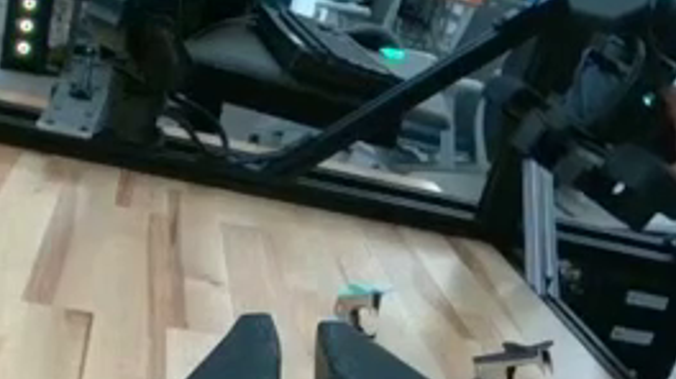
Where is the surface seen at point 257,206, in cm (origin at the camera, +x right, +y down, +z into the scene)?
(-7.0, 1.4, 69.8)

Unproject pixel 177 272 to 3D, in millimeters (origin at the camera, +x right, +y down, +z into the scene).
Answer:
(-108, 56, 544)

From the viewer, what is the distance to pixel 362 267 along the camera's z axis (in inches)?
24.93

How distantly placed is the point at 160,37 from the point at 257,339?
61.8 cm

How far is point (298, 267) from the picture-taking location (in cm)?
60.1

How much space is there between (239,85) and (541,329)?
382 mm

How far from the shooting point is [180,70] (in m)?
0.70

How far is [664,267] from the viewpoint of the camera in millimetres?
841

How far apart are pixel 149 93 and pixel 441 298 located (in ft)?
0.99

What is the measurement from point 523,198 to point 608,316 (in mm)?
175

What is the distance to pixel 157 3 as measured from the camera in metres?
0.68

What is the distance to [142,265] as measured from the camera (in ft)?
1.76

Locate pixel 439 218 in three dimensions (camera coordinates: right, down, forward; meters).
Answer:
(0.090, 0.028, 0.789)

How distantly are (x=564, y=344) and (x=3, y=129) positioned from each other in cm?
47.5

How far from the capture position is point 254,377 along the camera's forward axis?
0.282 feet

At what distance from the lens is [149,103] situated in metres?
0.71

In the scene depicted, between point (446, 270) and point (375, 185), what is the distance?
0.501 feet

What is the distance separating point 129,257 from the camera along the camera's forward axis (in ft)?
1.78
